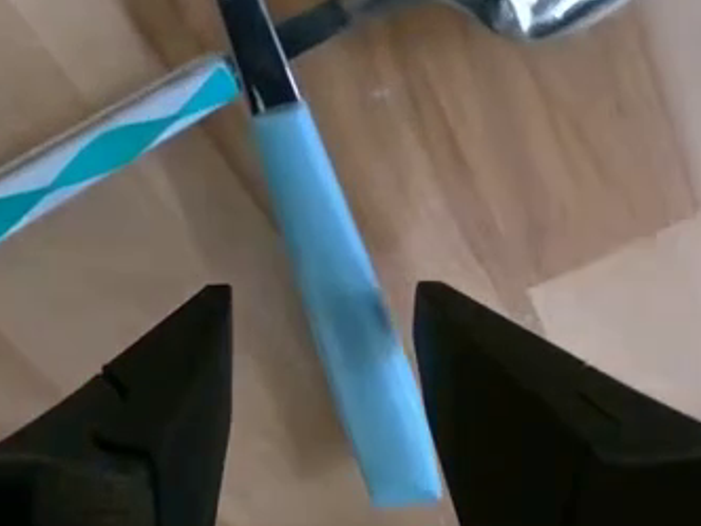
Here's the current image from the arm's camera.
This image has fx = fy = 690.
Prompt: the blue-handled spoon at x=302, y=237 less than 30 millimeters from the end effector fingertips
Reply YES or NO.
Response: YES

